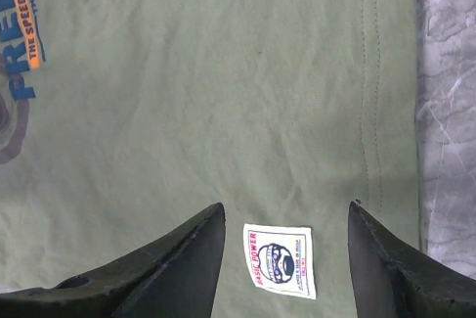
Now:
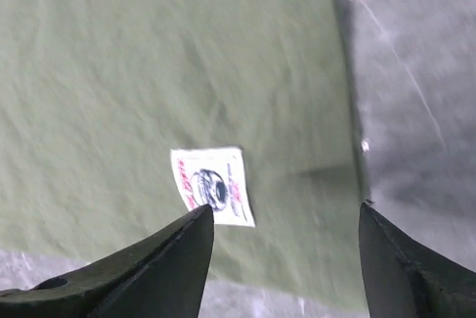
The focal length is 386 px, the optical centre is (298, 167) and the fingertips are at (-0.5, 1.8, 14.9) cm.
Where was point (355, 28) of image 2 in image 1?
[427, 138]
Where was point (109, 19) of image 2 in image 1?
[204, 106]
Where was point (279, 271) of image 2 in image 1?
out of view
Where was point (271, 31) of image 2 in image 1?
[353, 134]
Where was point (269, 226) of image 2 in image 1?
[329, 300]
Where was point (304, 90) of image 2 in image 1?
[378, 186]
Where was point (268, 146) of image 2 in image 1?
[337, 228]
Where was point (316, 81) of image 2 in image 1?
[389, 179]
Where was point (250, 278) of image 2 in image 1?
out of view
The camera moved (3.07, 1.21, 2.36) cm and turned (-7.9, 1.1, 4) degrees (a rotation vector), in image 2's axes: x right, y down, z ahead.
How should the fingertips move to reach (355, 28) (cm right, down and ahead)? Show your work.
Same point in image 1: (427, 138)
Lens distortion: small
With the camera's turn undone = (427, 138) rotated by (7.9, -1.1, -4) degrees = (417, 75)
Shift in x = 417 − 355 = 62 px
Pixels from centre = 417 − 298 = 119 px
Depth = (focal length × move right − pixels from centre × move ahead) / shift = (386 × 3.07 − 119 × 2.36) / 62 = (1185.02 − 280.84) / 62 = 904.18 / 62 = 14.6 cm
Right of the camera = (x − centre x) × depth / focal length = (355 − 298) × 14.6 / 386 = 2.2 cm
Down from the camera = (y − centre y) × depth / focal length = (28 − 167) × 14.6 / 386 = -5.3 cm
From the fingertips = (right, down, depth) − fingertips = (2.2, -5.3, 14.6) − (-0.5, 1.8, 14.9) = (2.7, -7.1, -0.3) cm
If I closed now, would that point be between the fingertips? no
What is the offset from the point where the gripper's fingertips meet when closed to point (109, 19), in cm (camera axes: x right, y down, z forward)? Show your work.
Same point in image 1: (204, 106)
Lens distortion: small
With the camera's turn undone = (204, 106) rotated by (7.9, -1.1, -4) degrees = (187, 57)
Shift in x = 187 − 109 = 78 px
Pixels from centre = 187 − 298 = -111 px
Depth = (focal length × move right − pixels from centre × move ahead) / shift = (386 × 3.07 − (-111) × 2.36) / 78 = (1185.02 − (-261.96)) / 78 = 1446.98 / 78 = 18.6 cm
Right of the camera = (x − centre x) × depth / focal length = (109 − 298) × 18.6 / 386 = -9.1 cm
Down from the camera = (y − centre y) × depth / focal length = (19 − 167) × 18.6 / 386 = -7.1 cm
From the fingertips = (right, down, depth) − fingertips = (-9.1, -7.1, 18.6) − (-0.5, 1.8, 14.9) = (-8.6, -8.9, 3.7) cm
If I closed now, would that point be between the fingertips? no
